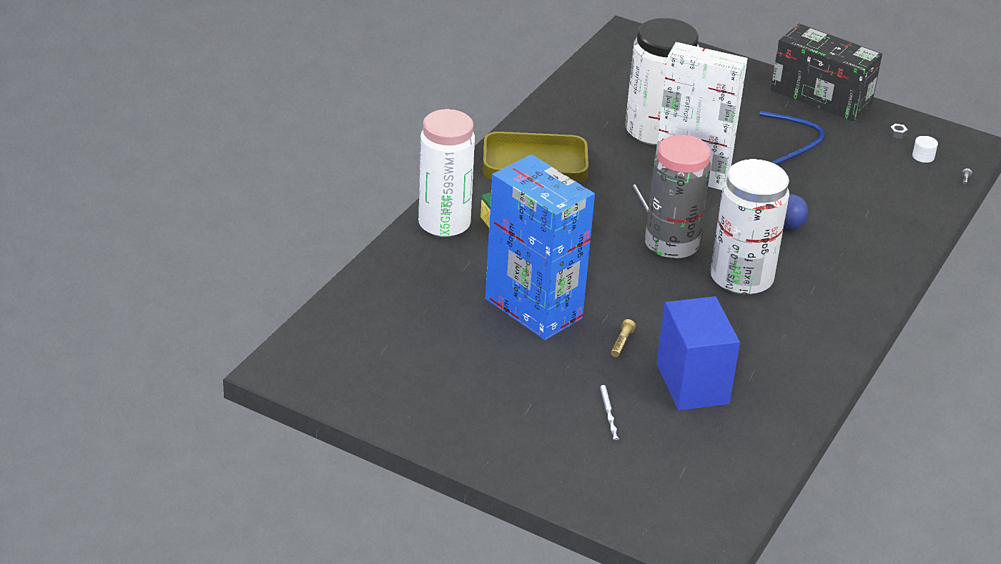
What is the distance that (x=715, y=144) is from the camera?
7.352 feet

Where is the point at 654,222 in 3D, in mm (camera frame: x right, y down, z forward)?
(180, -70, 2135)

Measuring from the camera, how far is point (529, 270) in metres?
1.996

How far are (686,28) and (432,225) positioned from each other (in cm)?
42.6

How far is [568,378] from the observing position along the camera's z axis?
1.980 meters

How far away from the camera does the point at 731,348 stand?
6.260 feet

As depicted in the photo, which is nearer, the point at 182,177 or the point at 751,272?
the point at 751,272

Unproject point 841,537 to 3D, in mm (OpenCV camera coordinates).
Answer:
(573, 430, 3081)

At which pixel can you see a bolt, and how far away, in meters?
[623,336], 2.021 meters

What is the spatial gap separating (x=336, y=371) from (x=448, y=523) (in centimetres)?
113.8

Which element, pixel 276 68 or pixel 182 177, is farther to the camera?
pixel 276 68

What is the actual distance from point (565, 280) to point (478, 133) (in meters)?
2.032

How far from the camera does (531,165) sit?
1991 millimetres

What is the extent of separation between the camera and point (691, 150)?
2091mm

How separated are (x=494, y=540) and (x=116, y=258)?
1037 mm

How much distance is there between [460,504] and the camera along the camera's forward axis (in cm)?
309.9

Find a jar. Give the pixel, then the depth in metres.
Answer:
(678,197), 2.097 metres

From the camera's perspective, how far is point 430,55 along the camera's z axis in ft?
13.945

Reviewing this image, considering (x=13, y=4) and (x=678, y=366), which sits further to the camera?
(x=13, y=4)
